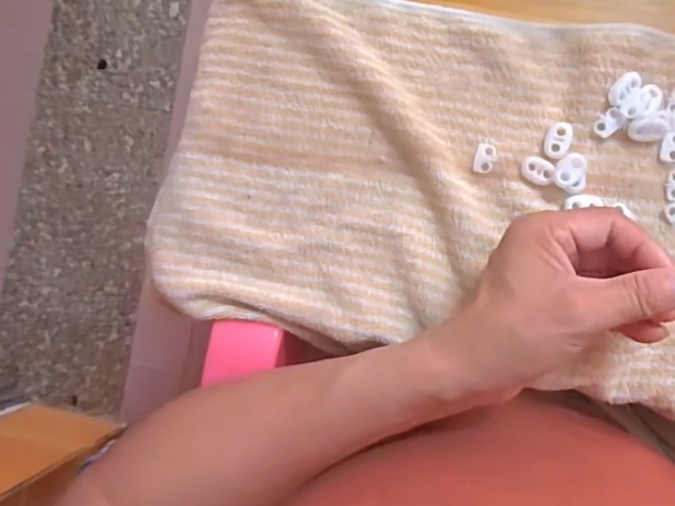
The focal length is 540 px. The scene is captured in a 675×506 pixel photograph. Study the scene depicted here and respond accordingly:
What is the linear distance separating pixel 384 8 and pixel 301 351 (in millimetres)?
243

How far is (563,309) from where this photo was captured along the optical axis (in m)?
0.249

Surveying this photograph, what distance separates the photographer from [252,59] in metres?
0.368

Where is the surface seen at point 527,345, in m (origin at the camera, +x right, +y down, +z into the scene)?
(0.090, 0.043, 0.255)

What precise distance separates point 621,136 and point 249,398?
0.907 ft

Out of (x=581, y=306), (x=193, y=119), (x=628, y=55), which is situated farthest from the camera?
(x=193, y=119)

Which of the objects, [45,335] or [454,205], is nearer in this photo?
[454,205]

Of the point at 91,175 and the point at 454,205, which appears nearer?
the point at 454,205

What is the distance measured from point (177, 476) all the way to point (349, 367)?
4.72 inches

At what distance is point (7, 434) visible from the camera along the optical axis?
78.1cm

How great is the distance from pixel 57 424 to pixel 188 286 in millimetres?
625

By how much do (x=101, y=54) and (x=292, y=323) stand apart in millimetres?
792

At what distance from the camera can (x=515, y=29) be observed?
34.4 cm

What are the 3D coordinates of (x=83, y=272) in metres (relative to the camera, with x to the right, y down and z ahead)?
(-0.425, 0.032, 0.925)

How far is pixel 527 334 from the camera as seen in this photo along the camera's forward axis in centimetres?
25.5

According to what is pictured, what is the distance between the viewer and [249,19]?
1.207ft

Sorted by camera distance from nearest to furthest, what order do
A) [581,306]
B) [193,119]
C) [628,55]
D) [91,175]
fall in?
1. [581,306]
2. [628,55]
3. [193,119]
4. [91,175]

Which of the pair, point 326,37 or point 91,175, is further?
point 91,175

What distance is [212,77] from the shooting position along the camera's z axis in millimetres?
371

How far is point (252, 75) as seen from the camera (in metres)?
0.368

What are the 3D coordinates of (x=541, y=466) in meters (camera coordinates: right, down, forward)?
(0.106, 0.111, 0.281)

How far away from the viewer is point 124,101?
0.925 meters

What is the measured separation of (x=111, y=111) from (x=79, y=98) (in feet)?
0.232
